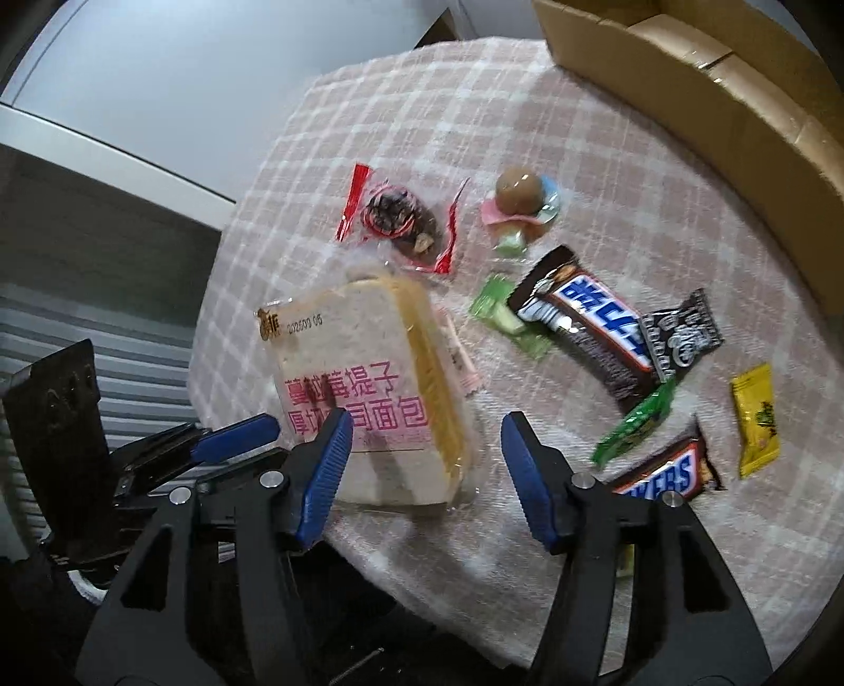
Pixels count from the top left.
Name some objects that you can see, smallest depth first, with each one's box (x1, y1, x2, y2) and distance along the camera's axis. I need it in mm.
1. brown Snickers bar: [607, 417, 723, 500], 87 mm
2. green candy wrapper: [591, 377, 676, 468], 99 mm
3. black candy packet: [640, 288, 724, 383], 101 mm
4. brown Snickers bar: [507, 245, 658, 414], 122 mm
5. packaged bread slice: [258, 275, 471, 506], 122 mm
6. green candy wrapper: [469, 274, 553, 360], 159 mm
7. red clear snack packet: [335, 163, 468, 274], 170 mm

